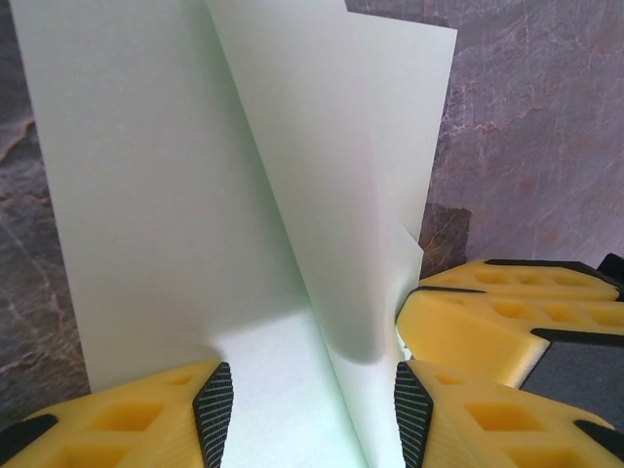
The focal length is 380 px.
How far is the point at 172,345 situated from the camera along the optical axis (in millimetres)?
82

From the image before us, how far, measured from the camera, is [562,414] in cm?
6.4

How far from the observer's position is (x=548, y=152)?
161 mm

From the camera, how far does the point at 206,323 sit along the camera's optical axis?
85 millimetres

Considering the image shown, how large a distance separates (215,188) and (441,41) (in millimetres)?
72

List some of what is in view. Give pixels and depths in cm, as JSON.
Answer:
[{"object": "paper", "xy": [176, 195], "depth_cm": 7.2}]

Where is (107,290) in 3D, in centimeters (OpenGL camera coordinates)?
(-3.7, -1.0, -7.0)

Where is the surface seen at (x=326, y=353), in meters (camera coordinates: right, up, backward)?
(0.006, -0.035, -0.114)

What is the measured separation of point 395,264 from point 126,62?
8.8cm

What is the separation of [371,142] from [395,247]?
0.036m

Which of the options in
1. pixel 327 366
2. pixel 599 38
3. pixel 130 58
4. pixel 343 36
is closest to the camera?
pixel 130 58

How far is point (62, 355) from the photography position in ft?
0.226

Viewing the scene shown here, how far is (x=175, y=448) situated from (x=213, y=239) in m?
0.038

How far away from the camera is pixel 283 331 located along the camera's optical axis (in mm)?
101

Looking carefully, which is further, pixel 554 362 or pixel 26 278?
pixel 554 362

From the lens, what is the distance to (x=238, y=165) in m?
0.077

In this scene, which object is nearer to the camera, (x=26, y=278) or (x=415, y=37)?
(x=26, y=278)

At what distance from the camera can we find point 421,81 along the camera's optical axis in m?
0.101
